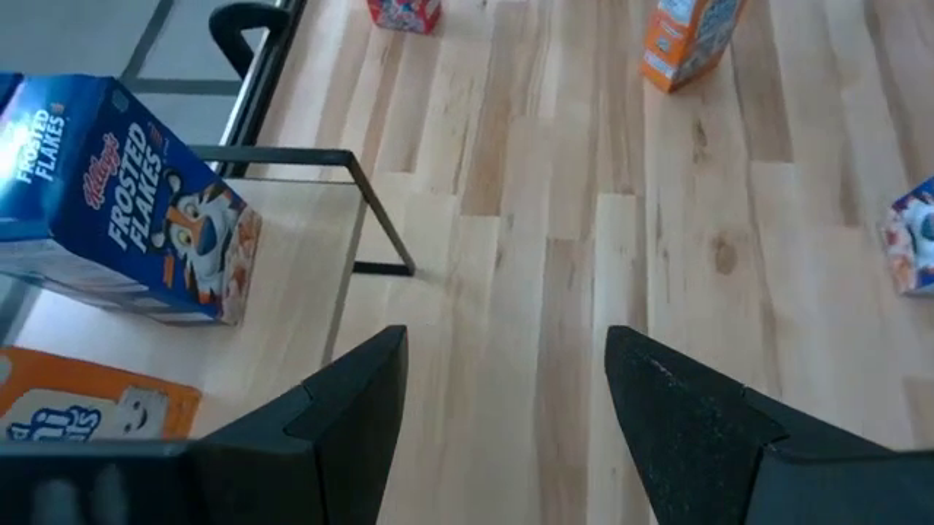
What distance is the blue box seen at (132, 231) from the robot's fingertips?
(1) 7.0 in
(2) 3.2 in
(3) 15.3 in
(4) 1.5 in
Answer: (1)
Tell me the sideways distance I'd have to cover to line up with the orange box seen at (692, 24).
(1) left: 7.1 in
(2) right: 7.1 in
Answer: (2)
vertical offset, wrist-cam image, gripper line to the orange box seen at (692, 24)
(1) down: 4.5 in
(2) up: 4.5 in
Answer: (2)
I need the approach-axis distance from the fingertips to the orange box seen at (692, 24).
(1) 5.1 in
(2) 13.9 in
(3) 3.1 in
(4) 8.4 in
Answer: (2)
